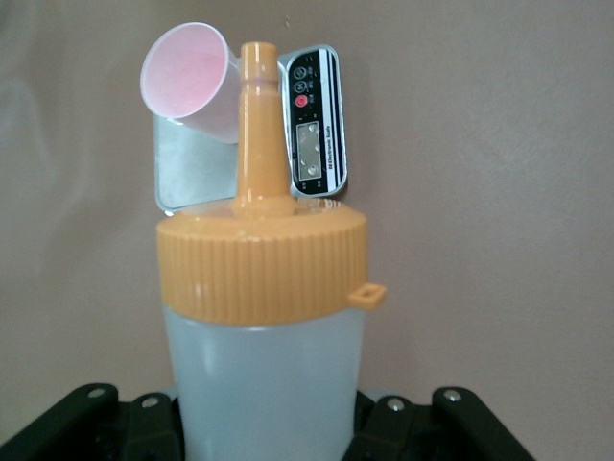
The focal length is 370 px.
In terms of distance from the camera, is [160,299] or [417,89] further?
[160,299]

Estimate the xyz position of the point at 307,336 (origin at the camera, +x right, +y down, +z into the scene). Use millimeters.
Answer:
(0, 21, 76)

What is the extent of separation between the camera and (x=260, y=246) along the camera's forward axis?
70 mm

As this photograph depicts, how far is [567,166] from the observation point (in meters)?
0.29

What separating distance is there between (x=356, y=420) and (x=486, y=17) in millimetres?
351

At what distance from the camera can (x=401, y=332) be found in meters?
0.32

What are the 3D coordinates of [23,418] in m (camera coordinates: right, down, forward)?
(-0.358, 0.233, 0.462)

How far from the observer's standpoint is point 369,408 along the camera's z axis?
118 millimetres

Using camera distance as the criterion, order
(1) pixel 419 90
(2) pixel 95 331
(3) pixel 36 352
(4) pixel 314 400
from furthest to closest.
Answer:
(3) pixel 36 352, (2) pixel 95 331, (1) pixel 419 90, (4) pixel 314 400

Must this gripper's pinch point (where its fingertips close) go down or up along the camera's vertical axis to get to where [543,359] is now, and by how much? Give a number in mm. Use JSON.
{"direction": "down", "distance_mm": 37}

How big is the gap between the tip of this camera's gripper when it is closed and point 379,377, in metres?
0.18

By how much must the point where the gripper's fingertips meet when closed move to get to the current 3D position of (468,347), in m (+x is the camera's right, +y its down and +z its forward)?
(0.139, 0.033, 0.134)

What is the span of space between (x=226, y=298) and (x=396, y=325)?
273 millimetres

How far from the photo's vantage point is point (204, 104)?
10.39 inches

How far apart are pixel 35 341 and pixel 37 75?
36.8 cm

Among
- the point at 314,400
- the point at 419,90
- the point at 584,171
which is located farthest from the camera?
the point at 419,90

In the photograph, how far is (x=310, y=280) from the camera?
0.239ft

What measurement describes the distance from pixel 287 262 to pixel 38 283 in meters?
0.54

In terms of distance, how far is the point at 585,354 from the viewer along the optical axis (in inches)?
10.65

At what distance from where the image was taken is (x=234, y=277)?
70 mm

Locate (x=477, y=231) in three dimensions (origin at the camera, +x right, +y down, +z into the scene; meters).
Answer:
(0.139, 0.000, 0.305)

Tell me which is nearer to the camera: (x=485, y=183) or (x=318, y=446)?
(x=318, y=446)

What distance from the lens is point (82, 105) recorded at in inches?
19.10

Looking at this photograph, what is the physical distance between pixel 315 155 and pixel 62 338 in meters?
0.39

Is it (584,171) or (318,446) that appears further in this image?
(584,171)

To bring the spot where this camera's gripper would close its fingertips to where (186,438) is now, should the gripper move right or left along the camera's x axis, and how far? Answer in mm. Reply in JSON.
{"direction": "left", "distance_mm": 21}

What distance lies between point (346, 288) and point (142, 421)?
71 mm
